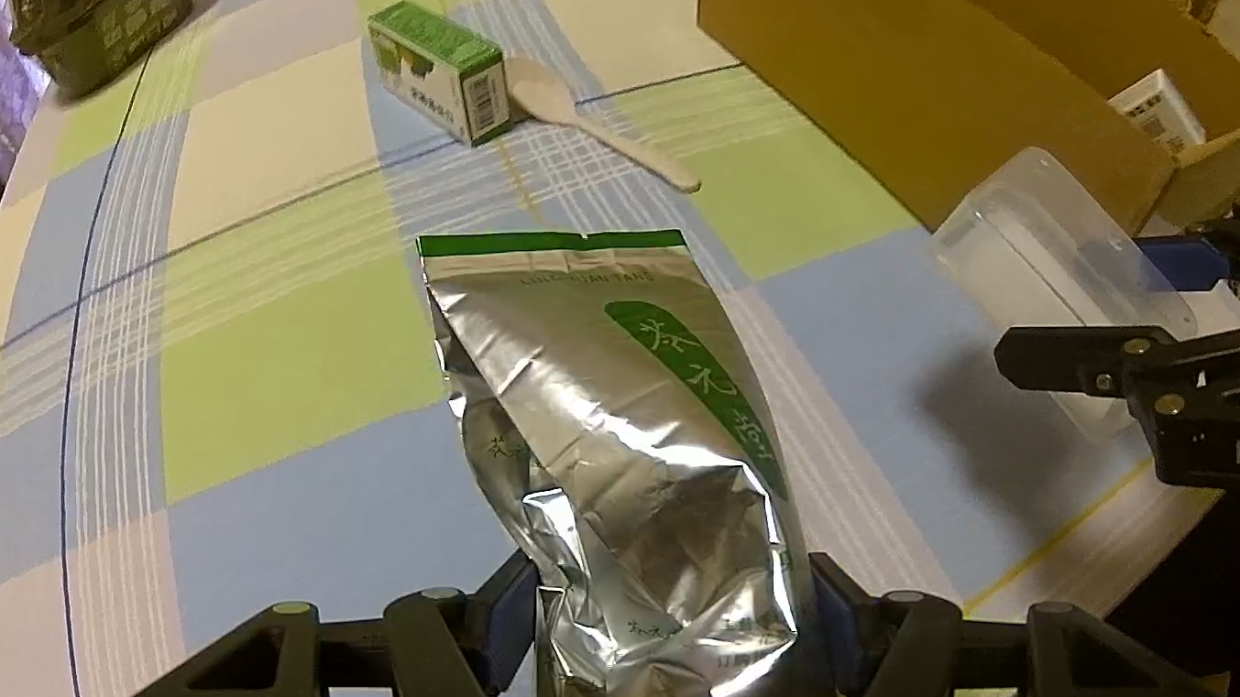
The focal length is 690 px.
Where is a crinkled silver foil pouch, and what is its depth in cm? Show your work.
Location: (601, 386)
Endpoints: (500, 518), (777, 447)
Apparent span = sqrt((777 - 500)**2 + (518 - 447)**2) = 286 px
Actual span ~ 5.7 cm
Distance = focal length * actual span / apparent span = 690 * 5.7 / 286 = 13.8 cm
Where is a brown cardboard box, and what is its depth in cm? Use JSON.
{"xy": [932, 27], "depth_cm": 26.3}
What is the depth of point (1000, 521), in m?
0.259
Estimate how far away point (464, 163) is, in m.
0.353
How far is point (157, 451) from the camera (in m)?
0.253
